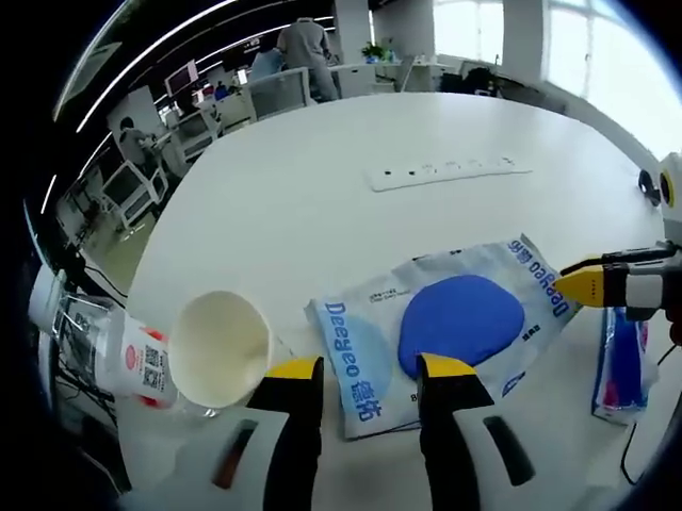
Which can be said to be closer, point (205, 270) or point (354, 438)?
point (354, 438)

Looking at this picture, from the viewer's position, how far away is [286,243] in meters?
0.240

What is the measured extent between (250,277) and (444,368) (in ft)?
0.671

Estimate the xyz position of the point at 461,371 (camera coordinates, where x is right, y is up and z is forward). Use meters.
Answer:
(0.041, -0.045, 0.080)

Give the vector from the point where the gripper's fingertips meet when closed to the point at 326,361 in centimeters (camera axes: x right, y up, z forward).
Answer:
(-2.5, -2.6, 3.7)

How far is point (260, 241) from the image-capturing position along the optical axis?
24.7cm

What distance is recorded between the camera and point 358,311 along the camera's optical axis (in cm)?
16.9

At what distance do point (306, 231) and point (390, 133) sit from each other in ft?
0.950

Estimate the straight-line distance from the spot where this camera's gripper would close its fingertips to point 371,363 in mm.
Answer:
31

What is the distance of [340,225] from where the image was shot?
24.7 cm

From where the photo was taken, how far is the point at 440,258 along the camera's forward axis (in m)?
0.191

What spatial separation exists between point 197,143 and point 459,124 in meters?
2.427

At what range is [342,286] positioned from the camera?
0.655 feet

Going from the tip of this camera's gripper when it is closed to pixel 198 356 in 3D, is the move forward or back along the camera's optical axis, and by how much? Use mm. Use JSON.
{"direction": "back", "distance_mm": 21}

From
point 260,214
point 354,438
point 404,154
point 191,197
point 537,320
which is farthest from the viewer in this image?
point 191,197

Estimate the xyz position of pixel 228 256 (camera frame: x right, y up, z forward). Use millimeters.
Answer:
(-163, 8, 240)

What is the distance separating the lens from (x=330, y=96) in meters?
1.894

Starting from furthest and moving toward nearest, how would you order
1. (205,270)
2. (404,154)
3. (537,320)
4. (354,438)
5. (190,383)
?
1. (404,154)
2. (205,270)
3. (537,320)
4. (354,438)
5. (190,383)

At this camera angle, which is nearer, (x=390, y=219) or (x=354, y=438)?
(x=354, y=438)

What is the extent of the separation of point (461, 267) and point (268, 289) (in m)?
0.181

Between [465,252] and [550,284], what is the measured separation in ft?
0.296

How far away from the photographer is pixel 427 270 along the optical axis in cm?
18.5

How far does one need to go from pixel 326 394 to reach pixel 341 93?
294.4 centimetres

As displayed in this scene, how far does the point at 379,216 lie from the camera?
24.9 centimetres

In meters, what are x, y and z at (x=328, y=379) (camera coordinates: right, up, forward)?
(-0.026, -0.088, 0.152)

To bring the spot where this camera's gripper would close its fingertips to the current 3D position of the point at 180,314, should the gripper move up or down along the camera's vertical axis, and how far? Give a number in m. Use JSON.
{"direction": "up", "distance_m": 0.019}
